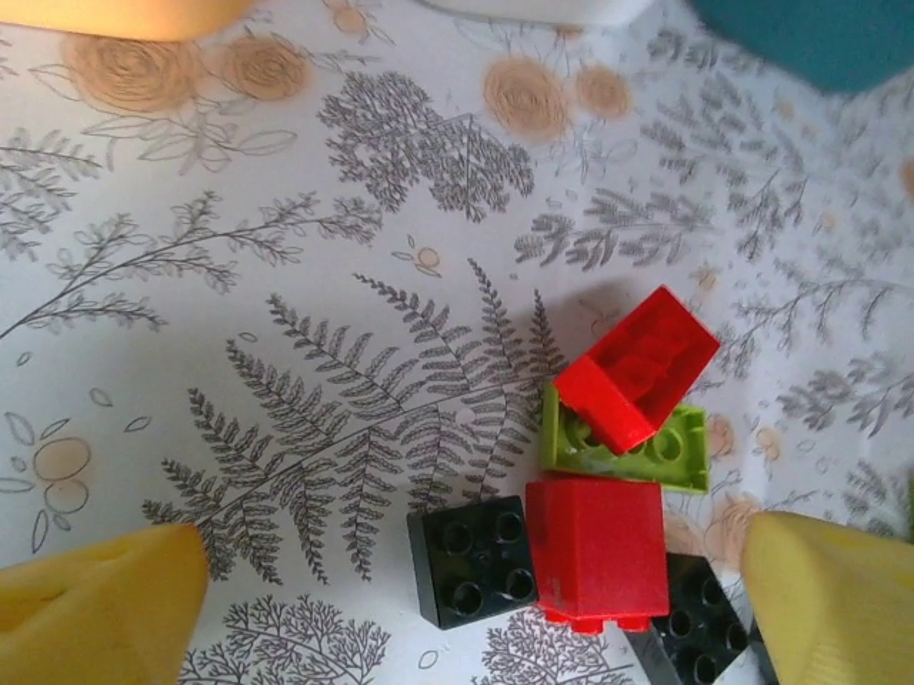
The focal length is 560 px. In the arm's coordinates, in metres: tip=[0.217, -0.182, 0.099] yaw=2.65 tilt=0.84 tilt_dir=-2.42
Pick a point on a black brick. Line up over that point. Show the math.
Black brick: at (471, 560)
Spot straight below the gripper: (370, 539)
Gap right in the image ≈ 0.026 m
Gap up in the image ≈ -0.006 m
Image right, in the arm's axes = (cos(yaw), sin(yaw)) = (cos(2.65), sin(2.65)) = (-0.882, 0.472)
Image up, in the arm's axes = (-sin(yaw), cos(yaw)) = (-0.472, -0.882)
Move = gap right · image right + gap up · image up = 0.026 · (-0.882, 0.472) + (-0.006) · (-0.472, -0.882) = (-0.020, 0.018) m
New position = tip + move = (0.217, -0.182) + (-0.020, 0.018) = (0.197, -0.164) m
Length of the move = √((-0.020)² + 0.018²) = 0.027 m
Lined up to begin with (within 0.02 m)? 0.027 ≥ 0.02, so no
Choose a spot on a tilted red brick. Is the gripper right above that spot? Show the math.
Tilted red brick: at (639, 364)
Spot straight below the gripper: (370, 539)
Gap right in the image ≈ 0.078 m
Gap up in the image ≈ 0.053 m
Image right, in the arm's axes = (cos(yaw), sin(yaw)) = (cos(2.65), sin(2.65)) = (-0.882, 0.472)
Image up, in the arm's axes = (-sin(yaw), cos(yaw)) = (-0.472, -0.882)
Move = gap right · image right + gap up · image up = 0.078 · (-0.882, 0.472) + 0.053 · (-0.472, -0.882) = (-0.094, -0.010) m
New position = tip + move = (0.217, -0.182) + (-0.094, -0.010) = (0.123, -0.192) m
Length of the move = √((-0.094)² + (-0.010)²) = 0.095 m
Lined up (within 0.02 m)? 0.095 ≥ 0.02, so no
